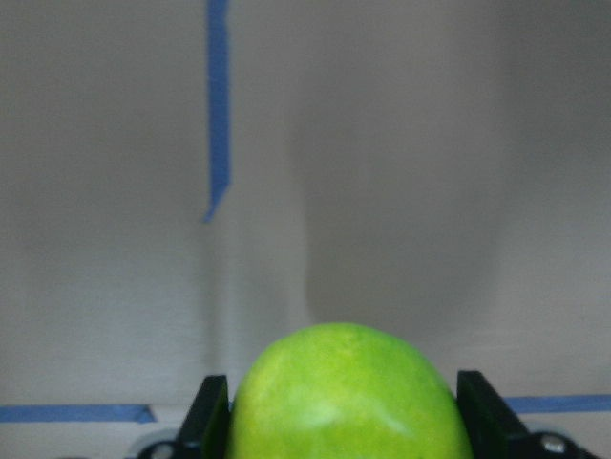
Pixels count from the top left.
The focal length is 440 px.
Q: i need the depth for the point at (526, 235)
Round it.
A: 8 inches
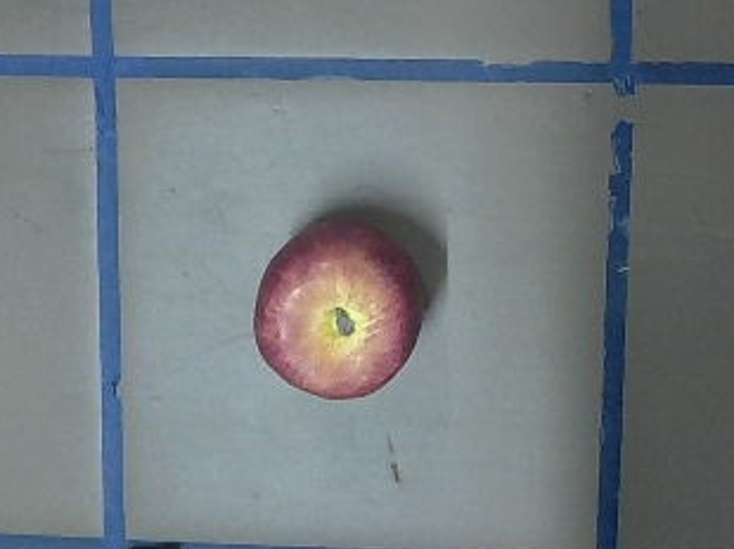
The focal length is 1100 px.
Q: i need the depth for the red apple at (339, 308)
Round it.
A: 18 inches
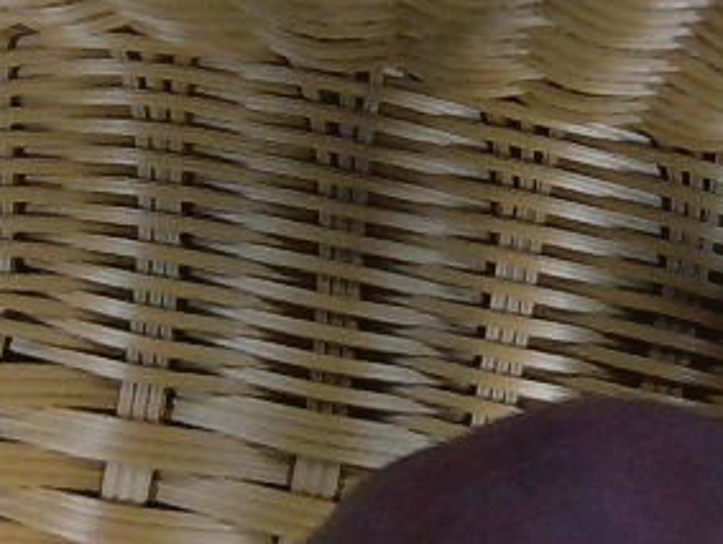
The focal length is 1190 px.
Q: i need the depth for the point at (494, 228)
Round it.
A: 9 inches
